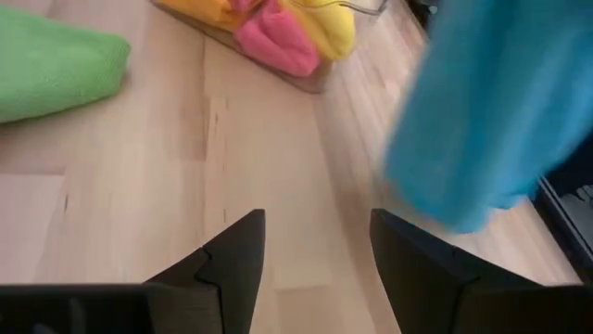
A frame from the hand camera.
State the gripper-frame displacement from the fingertips to the yellow towel at (326, 19).

21 mm to the right, 90 mm up, 234 mm forward

Tell me the end-effector-frame translation to the green towel at (62, 60).

182 mm to the left, 53 mm up, 138 mm forward

Does reaching the cloth at (271, 36) mean moving the hand left or right?

Left

What's the depth of the cloth at (271, 36) in this frame?

~308 mm

image from the wrist: is it up or down to get on the cloth at (271, 36)

Up

